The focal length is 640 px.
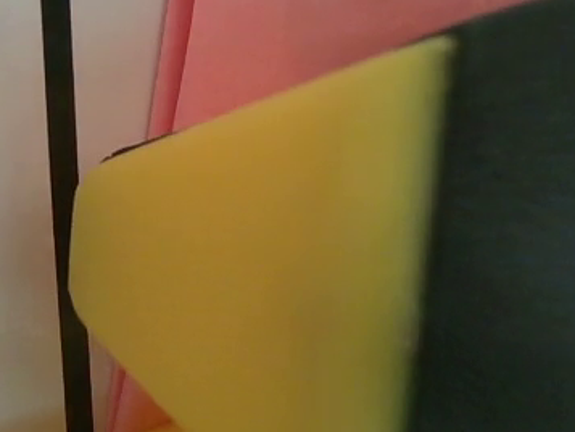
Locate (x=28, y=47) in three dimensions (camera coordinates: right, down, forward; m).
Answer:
(-0.030, -0.019, 0.070)

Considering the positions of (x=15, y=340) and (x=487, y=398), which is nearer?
(x=487, y=398)

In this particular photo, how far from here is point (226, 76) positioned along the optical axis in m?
0.09

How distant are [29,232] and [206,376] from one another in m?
0.04

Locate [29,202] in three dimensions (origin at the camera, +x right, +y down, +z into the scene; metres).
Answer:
(-0.030, -0.002, 0.072)

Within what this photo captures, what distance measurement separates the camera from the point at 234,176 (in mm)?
47

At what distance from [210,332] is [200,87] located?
50 mm

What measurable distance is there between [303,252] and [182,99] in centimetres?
5.2

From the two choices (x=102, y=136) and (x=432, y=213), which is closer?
(x=432, y=213)

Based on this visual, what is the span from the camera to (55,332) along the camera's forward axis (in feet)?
0.25

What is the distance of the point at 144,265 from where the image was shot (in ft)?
0.18

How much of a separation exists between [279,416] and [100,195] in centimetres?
2.7

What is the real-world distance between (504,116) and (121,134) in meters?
0.06

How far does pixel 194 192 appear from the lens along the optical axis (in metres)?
0.05

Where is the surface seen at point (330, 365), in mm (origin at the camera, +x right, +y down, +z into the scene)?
(3, 10, 42)

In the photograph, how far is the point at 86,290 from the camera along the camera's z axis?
0.06 m

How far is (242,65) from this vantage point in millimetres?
96

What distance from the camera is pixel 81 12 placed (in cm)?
7.6

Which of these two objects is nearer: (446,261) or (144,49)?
(446,261)

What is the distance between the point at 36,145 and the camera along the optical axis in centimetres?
7.2
